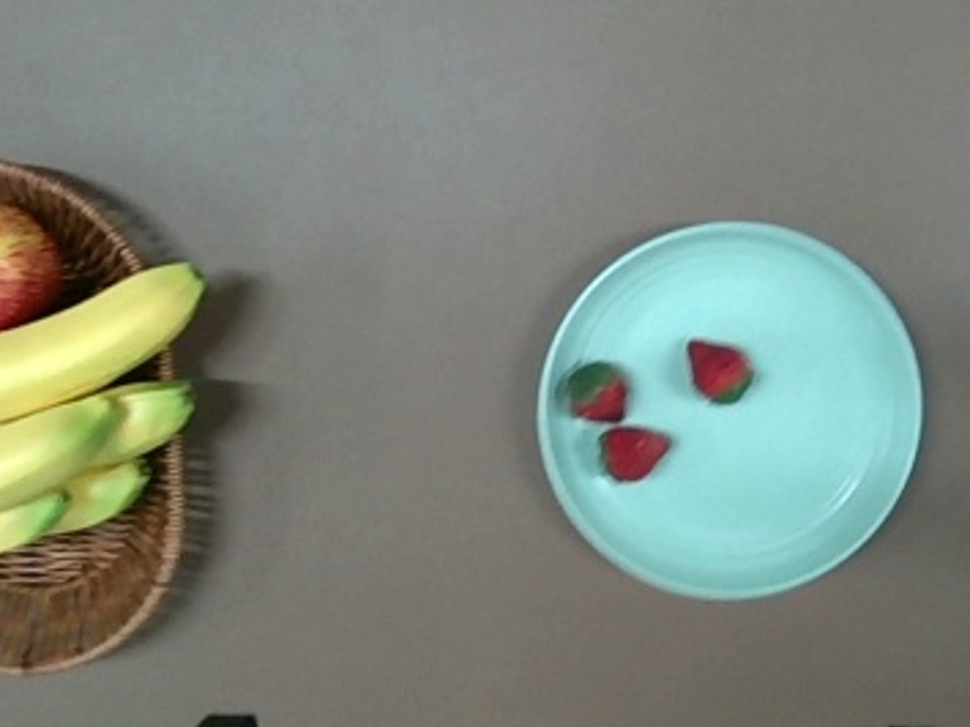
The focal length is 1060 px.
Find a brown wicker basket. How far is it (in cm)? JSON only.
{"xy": [50, 605], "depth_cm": 59.2}
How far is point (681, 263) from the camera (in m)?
0.554
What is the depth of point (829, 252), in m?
0.535
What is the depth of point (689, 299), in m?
0.562
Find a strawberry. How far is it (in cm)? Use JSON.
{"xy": [719, 367], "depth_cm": 54.6}
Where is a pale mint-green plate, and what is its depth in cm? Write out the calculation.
Location: (780, 482)
Opposite edges: (539, 409), (922, 409)
Size in pixels = 922 − 539 = 383 px
Real size ≈ 19.9 cm
Depth = focal length × real size ÷ size in pixels = 1060 × 19.9 ÷ 383 = 55.1 cm
